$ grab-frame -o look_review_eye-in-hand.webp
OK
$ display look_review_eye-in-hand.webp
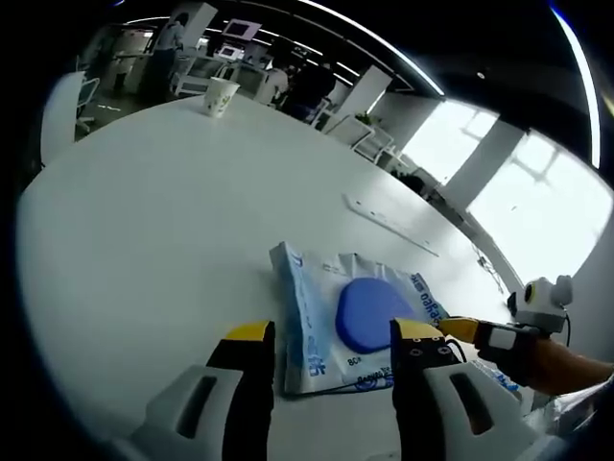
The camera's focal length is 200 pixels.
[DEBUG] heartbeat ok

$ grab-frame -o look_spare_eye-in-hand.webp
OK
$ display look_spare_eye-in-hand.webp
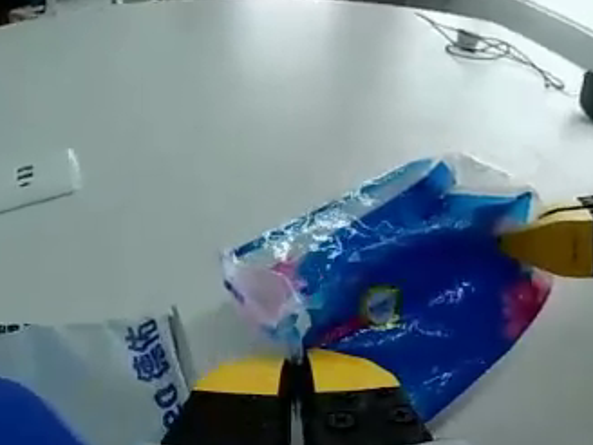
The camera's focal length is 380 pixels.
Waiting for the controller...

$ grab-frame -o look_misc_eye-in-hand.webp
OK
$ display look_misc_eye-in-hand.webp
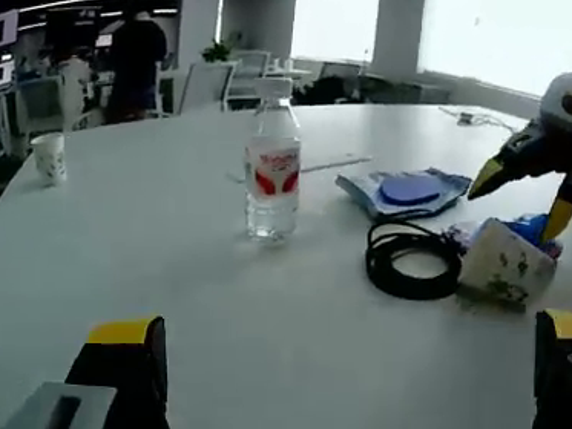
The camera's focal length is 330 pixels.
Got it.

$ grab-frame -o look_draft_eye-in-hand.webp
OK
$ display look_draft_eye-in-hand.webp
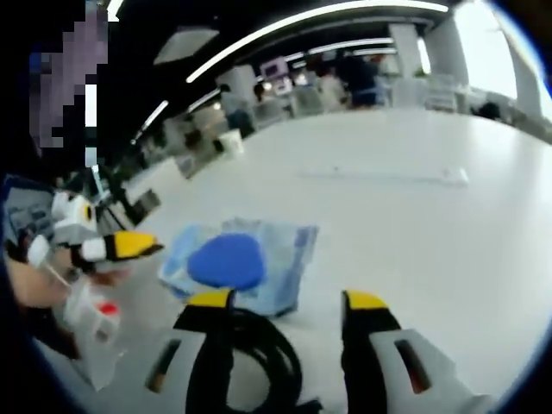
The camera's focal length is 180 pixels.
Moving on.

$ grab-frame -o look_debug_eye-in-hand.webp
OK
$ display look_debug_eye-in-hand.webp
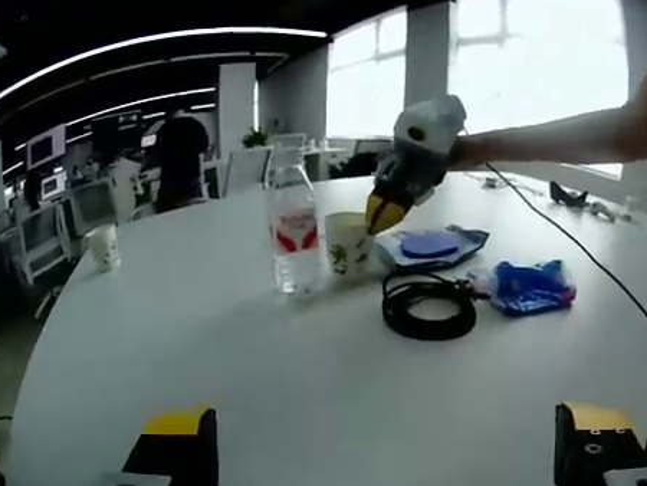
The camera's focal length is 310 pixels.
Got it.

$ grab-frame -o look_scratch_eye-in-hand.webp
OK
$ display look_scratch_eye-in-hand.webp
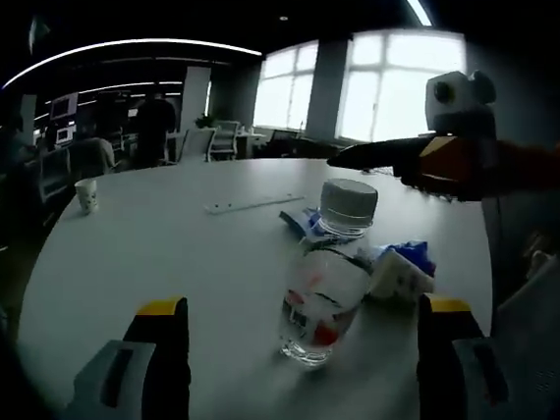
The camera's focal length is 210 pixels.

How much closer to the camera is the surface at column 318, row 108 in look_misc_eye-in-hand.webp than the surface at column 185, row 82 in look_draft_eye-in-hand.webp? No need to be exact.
2.10 metres
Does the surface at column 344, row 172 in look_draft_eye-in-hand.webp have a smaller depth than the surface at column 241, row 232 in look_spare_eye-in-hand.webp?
nope
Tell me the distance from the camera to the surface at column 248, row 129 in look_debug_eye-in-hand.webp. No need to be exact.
5.60 metres
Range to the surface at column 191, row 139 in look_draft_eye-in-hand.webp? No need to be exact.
4.08 metres
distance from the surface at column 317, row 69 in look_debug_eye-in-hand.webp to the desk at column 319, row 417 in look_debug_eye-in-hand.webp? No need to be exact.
5.42 metres
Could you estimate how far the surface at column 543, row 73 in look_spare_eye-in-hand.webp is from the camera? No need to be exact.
0.73 metres
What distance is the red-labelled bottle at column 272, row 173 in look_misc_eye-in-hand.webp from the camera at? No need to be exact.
0.32 metres
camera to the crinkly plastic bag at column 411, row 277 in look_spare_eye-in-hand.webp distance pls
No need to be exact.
0.15 metres
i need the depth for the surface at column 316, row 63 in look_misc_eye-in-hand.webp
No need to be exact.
3.80 metres
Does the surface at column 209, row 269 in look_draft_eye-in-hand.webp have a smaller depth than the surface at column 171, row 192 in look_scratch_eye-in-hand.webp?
yep
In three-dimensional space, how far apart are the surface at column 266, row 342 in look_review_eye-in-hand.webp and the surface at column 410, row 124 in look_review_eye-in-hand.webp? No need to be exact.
5.13 metres
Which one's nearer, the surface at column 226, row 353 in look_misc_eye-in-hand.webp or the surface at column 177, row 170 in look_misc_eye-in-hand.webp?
the surface at column 226, row 353 in look_misc_eye-in-hand.webp
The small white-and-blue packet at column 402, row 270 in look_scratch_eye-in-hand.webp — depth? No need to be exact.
0.22 metres
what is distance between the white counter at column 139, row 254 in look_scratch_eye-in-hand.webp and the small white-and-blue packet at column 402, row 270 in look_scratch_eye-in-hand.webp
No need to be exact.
0.40 metres
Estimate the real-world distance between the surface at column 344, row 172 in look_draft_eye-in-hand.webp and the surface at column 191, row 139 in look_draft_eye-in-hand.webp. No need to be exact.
4.88 metres
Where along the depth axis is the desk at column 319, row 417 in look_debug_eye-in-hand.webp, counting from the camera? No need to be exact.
0.20 metres
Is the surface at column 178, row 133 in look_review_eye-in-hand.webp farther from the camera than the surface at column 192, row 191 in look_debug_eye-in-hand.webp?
nope
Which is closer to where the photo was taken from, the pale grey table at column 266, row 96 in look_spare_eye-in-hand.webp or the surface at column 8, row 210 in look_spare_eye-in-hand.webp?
the surface at column 8, row 210 in look_spare_eye-in-hand.webp
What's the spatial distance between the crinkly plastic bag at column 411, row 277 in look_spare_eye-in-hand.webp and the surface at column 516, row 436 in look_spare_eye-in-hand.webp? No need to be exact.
0.11 metres
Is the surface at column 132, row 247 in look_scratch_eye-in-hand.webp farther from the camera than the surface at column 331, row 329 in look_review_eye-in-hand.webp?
yep
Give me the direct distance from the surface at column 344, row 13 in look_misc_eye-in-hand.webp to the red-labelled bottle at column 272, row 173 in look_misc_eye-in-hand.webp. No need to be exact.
3.93 metres
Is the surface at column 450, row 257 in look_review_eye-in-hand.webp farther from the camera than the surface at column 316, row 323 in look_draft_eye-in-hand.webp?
yep
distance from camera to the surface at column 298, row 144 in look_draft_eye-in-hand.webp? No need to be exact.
0.49 metres
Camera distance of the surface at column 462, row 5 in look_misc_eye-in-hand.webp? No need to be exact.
2.07 metres
